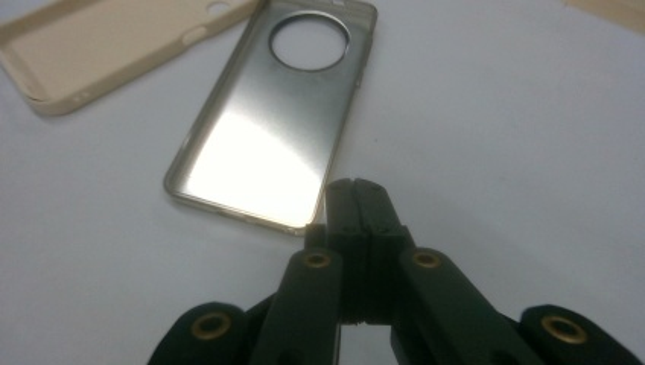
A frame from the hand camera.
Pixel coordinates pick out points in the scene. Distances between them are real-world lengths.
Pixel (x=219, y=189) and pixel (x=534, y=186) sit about 16.4 centimeters from each other.
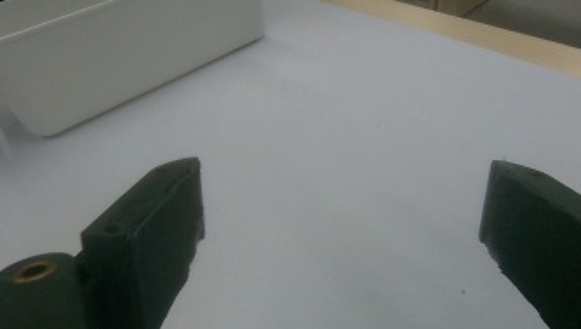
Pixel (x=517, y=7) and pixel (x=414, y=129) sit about 214.7 centimeters from each other.
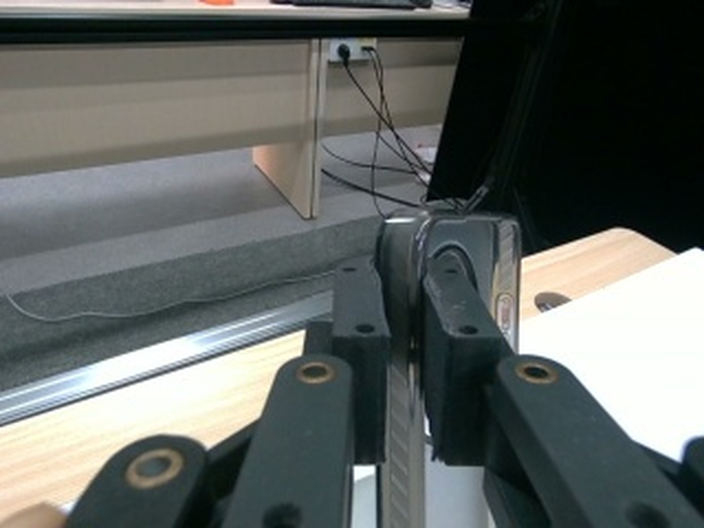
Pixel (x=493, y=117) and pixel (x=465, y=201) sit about 31.7 centimeters from each other.
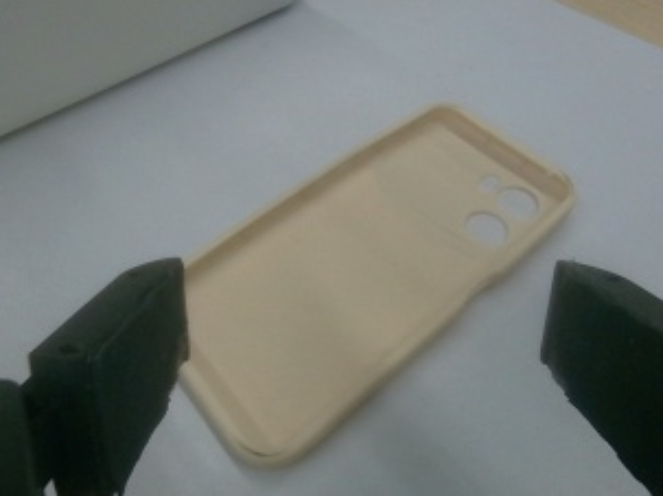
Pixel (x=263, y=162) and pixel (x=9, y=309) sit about 11.9 centimeters from each other.
